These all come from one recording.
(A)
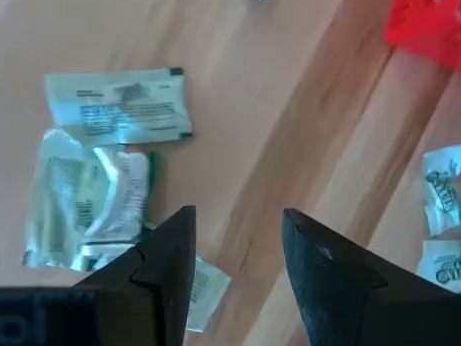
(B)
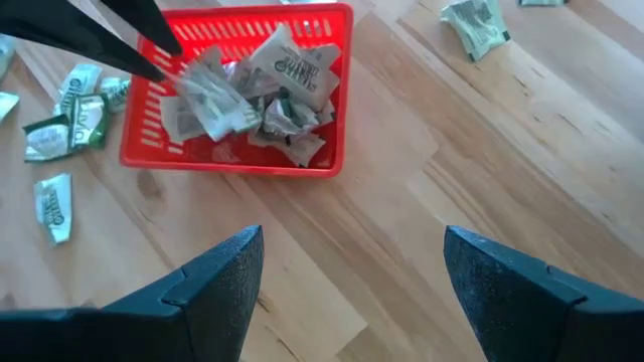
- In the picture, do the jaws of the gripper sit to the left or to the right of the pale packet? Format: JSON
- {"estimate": "right"}
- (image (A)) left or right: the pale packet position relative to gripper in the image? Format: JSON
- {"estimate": "right"}
